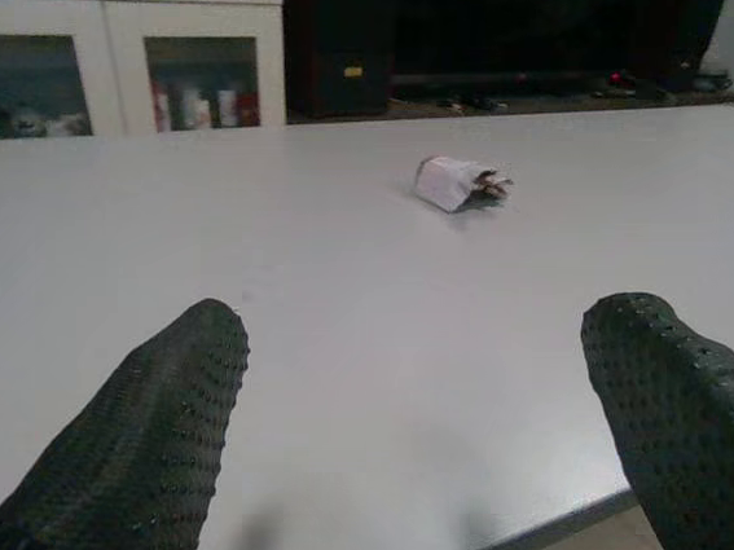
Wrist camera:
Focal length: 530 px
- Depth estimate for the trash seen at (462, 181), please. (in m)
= 0.470
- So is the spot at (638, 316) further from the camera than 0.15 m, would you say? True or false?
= false
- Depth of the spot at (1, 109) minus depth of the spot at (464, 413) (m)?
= 0.732
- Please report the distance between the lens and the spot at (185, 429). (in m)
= 0.072
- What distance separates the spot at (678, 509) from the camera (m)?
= 0.072
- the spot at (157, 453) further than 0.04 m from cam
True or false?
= true
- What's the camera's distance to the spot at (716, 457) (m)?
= 0.065
